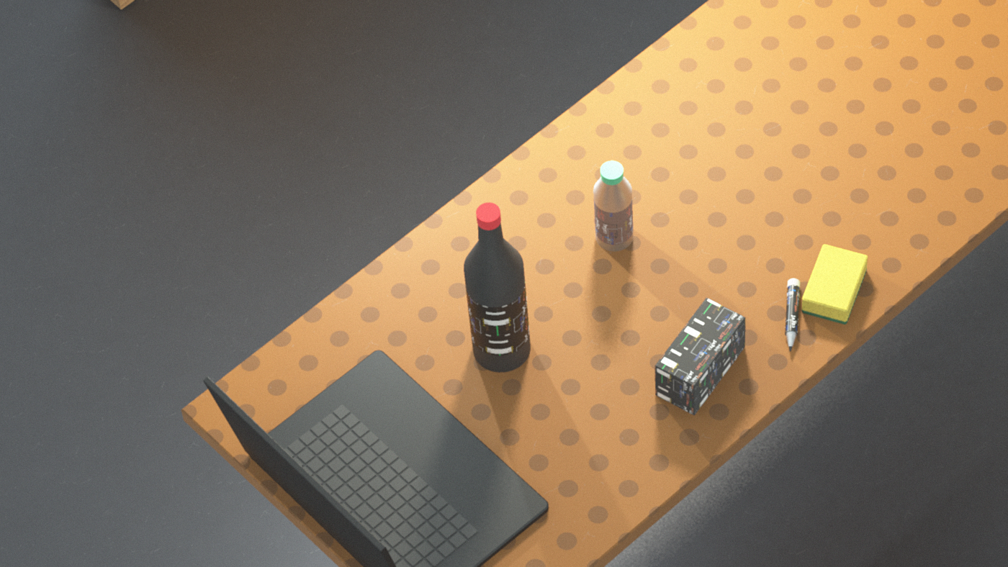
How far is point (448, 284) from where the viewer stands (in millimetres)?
3911

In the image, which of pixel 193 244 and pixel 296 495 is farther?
pixel 193 244

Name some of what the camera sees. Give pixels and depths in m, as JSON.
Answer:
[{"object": "sponge", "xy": [834, 284], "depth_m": 3.836}, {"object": "bottle", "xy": [613, 208], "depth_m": 3.848}]

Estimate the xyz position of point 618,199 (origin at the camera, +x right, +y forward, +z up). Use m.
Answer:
(0.150, 3.840, 0.110)

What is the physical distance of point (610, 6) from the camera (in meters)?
5.104

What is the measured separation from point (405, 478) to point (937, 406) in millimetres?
1188

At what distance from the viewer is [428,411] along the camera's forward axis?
378.2 centimetres

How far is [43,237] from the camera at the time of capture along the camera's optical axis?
488.3cm

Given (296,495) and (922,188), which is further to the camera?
(922,188)

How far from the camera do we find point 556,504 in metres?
3.706

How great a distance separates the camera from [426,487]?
3.717 metres

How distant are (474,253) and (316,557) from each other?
98.7cm

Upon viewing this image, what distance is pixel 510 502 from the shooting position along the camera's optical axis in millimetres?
3697

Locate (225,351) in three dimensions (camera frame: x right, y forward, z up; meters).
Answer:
(-0.449, 4.731, -0.110)

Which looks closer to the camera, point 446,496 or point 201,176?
point 446,496

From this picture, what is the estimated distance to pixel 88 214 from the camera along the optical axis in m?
4.906

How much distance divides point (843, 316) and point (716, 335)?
0.186 metres

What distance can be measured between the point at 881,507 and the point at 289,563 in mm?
911
